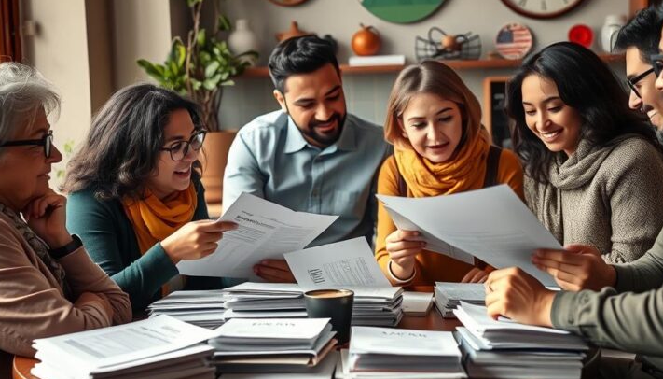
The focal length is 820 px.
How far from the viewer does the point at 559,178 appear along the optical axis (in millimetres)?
2244

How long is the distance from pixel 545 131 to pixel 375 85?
2600mm

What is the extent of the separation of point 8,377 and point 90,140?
0.82 metres

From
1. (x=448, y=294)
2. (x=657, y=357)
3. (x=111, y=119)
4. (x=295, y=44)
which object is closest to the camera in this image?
(x=657, y=357)

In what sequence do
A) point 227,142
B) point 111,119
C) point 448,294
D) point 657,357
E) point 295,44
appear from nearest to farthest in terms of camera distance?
point 657,357 < point 448,294 < point 111,119 < point 295,44 < point 227,142

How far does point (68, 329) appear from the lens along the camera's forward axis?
1.41 metres

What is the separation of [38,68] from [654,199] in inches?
123

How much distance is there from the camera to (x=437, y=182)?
2302mm

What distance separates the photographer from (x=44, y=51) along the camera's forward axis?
4143 millimetres

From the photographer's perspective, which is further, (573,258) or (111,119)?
(111,119)

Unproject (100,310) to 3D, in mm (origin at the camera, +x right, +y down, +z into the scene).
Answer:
(-421, 220, 1524)

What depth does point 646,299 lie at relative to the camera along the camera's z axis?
1.21m

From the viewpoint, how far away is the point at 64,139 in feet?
13.8

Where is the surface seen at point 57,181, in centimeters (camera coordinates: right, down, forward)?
(-134, -4, 411)

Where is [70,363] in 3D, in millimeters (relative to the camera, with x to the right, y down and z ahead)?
(-376, 251, 1210)

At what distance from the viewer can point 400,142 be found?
2403 mm

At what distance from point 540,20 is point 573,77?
8.44ft

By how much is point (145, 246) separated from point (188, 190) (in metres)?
0.21

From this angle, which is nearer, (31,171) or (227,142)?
(31,171)

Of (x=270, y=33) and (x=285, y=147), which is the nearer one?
(x=285, y=147)

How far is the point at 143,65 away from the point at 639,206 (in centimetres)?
292

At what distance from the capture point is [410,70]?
7.78 feet

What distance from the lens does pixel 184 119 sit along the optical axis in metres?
2.13
